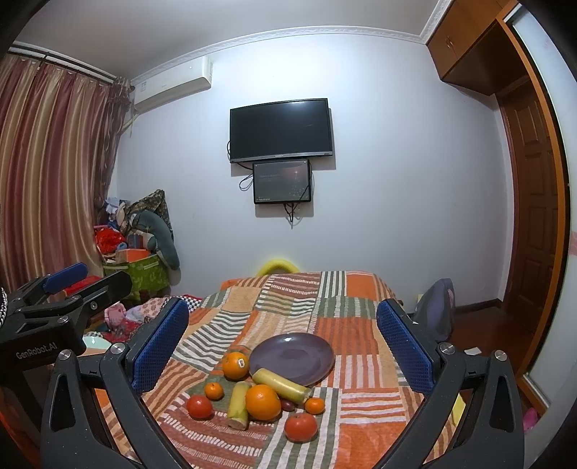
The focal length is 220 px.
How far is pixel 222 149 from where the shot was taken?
62.42 inches

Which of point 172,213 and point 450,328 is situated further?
point 172,213

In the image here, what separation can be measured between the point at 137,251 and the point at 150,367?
1737mm

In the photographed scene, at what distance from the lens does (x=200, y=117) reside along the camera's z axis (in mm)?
1576

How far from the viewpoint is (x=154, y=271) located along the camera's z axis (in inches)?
62.23

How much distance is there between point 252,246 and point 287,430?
1451 mm

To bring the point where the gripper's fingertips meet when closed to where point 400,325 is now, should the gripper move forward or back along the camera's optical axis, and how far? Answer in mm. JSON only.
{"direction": "back", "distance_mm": 40}

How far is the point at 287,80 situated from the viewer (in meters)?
1.42

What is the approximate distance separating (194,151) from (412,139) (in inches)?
67.36

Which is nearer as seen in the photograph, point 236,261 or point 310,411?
point 310,411

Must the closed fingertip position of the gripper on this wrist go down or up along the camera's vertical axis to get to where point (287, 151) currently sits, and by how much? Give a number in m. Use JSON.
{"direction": "up", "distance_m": 0.633}

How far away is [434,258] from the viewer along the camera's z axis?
56.04 inches

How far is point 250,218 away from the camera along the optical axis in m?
1.63

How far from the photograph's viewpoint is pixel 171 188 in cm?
170.5

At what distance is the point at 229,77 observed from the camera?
1.48 metres

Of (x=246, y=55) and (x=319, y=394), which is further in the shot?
(x=246, y=55)

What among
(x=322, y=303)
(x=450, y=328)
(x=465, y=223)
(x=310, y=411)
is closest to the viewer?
(x=310, y=411)

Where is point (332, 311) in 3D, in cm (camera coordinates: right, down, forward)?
(16.1, 22.7, 67.1)

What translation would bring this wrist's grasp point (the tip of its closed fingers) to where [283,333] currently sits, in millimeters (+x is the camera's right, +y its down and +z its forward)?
(3, 233, 476)

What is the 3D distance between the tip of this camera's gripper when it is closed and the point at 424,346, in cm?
8.3

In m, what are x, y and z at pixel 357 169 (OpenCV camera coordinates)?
(0.528, -0.492, 1.440)

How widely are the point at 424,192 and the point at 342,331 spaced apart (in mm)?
1334

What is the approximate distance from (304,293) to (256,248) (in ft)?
2.97

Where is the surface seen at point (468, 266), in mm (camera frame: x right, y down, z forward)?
(1563, 225, 1371)

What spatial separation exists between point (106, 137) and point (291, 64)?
1836 mm

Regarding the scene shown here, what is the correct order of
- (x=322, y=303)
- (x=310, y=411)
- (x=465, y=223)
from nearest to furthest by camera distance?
(x=310, y=411) → (x=322, y=303) → (x=465, y=223)

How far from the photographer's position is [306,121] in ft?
4.54
